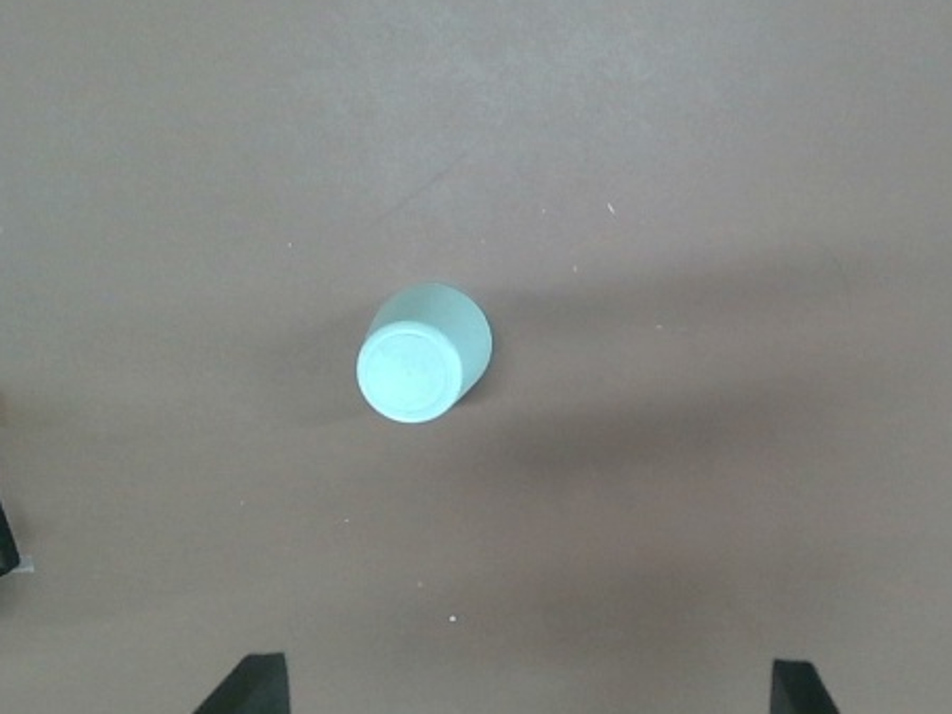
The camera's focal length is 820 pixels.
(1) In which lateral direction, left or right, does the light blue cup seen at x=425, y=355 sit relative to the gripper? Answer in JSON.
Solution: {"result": "left"}
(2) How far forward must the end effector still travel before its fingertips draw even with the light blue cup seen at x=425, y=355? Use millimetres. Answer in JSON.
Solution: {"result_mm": 276}
